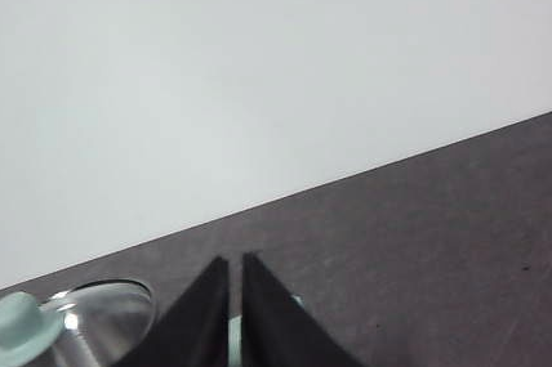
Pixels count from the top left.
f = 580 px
The forward offset of the lid seen at [48, 350] from the gripper's fingertips along the tool axis is 16 cm.
In this image, the lid seen at [48, 350] sits on the gripper's left.
